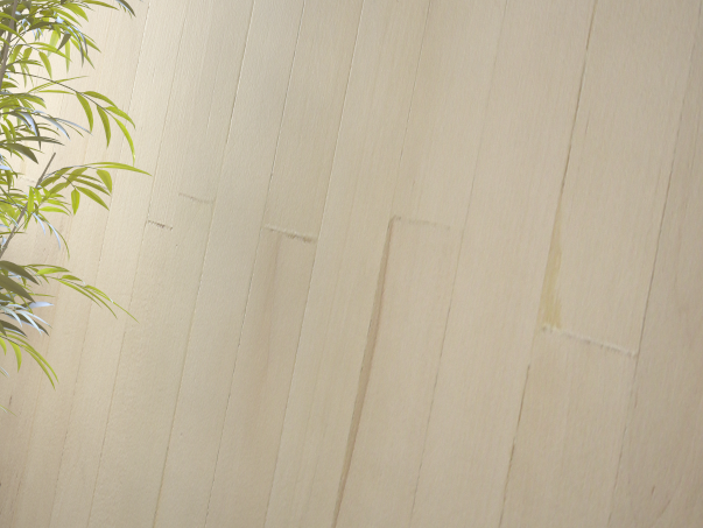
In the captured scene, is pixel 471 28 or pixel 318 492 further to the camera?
pixel 318 492

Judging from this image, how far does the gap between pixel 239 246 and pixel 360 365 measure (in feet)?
1.48

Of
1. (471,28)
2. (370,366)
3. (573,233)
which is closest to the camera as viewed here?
(573,233)

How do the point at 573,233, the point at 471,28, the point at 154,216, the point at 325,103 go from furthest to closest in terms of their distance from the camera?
the point at 154,216, the point at 325,103, the point at 471,28, the point at 573,233

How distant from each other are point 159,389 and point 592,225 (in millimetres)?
1187

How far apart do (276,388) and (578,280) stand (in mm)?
733

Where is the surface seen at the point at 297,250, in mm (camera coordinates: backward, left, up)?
(-2038, 105, 28)

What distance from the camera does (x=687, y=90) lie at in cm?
143

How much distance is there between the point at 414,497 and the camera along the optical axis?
1.76 m

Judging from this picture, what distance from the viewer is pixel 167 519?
2.28 metres

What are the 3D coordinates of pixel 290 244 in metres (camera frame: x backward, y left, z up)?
(-2.06, 0.12, 0.04)

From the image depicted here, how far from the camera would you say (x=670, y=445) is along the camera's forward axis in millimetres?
1414

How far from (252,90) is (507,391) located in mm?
927

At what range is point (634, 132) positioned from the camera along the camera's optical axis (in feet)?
4.88

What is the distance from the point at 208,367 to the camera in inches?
87.6

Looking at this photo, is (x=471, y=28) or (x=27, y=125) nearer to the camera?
(x=471, y=28)

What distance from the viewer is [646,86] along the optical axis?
1.48 meters

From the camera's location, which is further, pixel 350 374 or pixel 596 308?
pixel 350 374

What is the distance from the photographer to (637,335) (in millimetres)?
1464

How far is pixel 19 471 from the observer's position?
9.21ft

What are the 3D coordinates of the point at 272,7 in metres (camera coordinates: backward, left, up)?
(-2.17, 0.17, 0.55)

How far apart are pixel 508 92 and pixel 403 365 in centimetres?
50

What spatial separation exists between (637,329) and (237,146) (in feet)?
3.47
